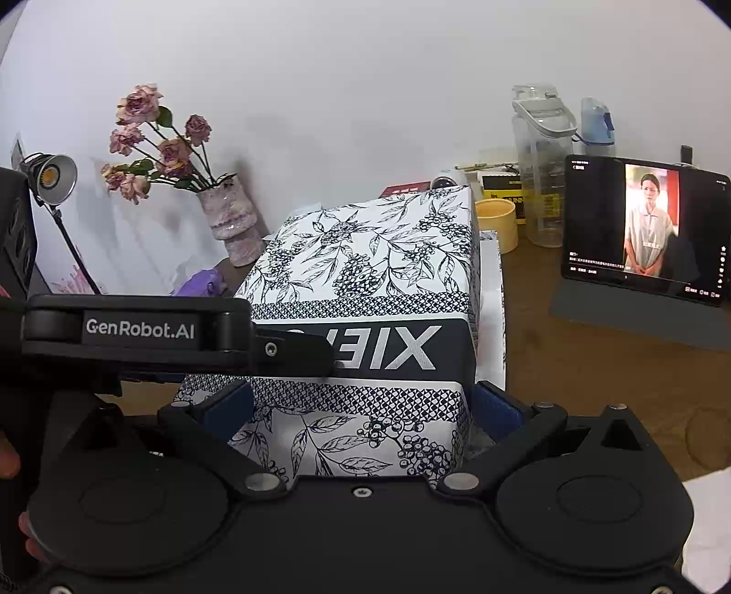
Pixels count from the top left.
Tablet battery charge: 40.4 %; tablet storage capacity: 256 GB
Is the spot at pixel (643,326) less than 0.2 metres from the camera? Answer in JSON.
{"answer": false}
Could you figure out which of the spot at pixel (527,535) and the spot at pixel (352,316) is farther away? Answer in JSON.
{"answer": "spot at pixel (352,316)"}
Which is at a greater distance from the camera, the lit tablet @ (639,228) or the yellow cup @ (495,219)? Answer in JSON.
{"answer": "yellow cup"}
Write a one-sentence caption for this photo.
A black gripper reaches around a floral-patterned box on a wooden table.
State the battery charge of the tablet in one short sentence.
The tablet's battery charge is 40.4 %.
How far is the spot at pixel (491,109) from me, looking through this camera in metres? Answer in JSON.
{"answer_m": 0.582}
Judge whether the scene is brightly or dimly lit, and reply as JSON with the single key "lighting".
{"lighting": "bright"}
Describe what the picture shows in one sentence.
A black gripper is positioned at a black-and-white patterned box on a brown table, with a vase of pink flowers, a lamp, a yellow cup, a clear jug and a tablet around it.
